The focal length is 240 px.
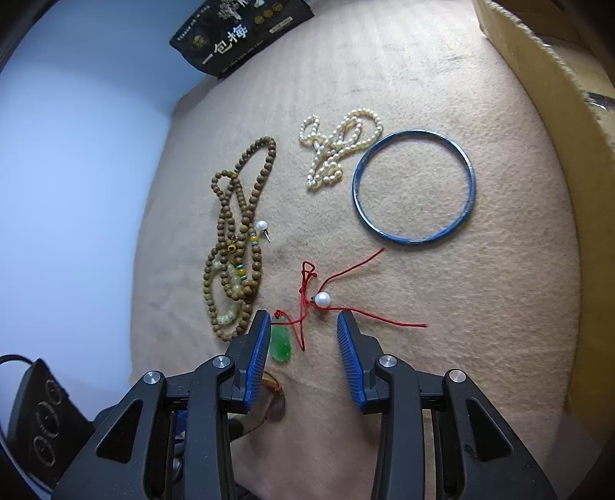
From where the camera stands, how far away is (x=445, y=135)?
0.102 meters

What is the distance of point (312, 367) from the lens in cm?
12.9

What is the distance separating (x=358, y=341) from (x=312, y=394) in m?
0.063

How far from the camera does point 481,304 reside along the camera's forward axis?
0.081m

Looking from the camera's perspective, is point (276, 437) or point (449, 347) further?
point (276, 437)

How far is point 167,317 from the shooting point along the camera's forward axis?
27.4 cm

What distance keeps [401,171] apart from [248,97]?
0.253m

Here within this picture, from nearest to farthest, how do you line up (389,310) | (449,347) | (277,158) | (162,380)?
1. (162,380)
2. (449,347)
3. (389,310)
4. (277,158)

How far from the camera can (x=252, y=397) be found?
6.9 centimetres

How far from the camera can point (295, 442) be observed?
0.124 metres

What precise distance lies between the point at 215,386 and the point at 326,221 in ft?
0.358

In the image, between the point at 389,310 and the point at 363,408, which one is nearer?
the point at 363,408

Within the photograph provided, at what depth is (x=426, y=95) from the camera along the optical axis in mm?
111

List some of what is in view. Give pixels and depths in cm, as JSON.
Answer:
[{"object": "green pendant", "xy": [280, 344], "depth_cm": 14.7}, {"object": "blanket", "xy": [481, 308], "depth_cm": 8.1}]

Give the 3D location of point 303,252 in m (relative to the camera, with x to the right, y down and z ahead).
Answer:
(0.001, -0.003, 0.149)

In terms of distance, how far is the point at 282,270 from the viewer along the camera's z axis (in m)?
0.158

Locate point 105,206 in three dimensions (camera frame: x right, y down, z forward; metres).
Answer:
(-0.442, -0.111, 0.384)

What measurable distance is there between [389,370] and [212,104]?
0.464 m
